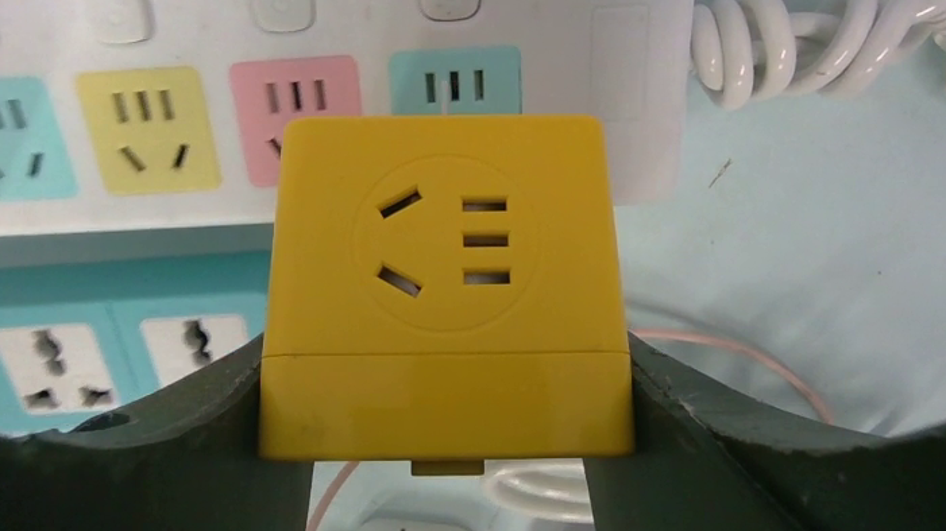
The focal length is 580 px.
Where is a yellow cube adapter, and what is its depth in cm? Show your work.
Location: (447, 337)
Edge pixels: (270, 288), (620, 288)
Span in pixels = 620 - 270 = 350 px
Real span ≈ 5.5 cm
Depth = focal length * real span / span in pixels = 580 * 5.5 / 350 = 9.1 cm
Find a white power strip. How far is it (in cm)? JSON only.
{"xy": [510, 10], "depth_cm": 14.3}
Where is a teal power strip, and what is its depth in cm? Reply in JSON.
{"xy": [18, 349], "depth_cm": 18.4}
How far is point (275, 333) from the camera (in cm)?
9.0
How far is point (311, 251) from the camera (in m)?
0.09
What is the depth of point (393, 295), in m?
0.09
